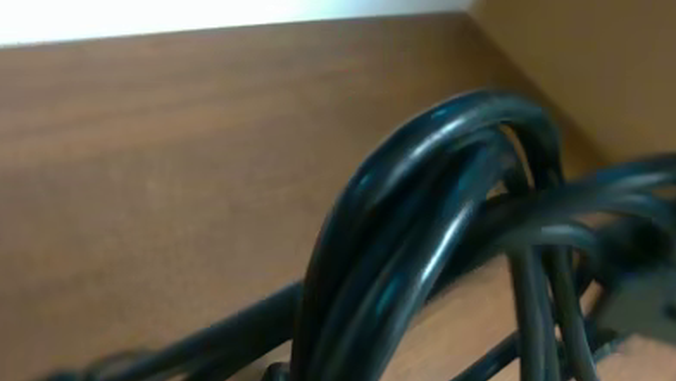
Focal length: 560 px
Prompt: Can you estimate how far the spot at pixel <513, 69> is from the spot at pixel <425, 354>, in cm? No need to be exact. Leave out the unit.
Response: 61

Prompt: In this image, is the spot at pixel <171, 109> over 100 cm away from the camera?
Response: no

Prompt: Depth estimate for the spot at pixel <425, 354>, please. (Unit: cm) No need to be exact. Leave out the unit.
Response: 51

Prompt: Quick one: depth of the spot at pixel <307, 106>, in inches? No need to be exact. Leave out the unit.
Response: 26

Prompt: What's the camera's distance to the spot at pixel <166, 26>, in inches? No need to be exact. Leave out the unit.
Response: 25

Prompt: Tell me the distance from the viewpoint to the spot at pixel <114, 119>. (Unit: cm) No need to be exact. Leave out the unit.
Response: 53

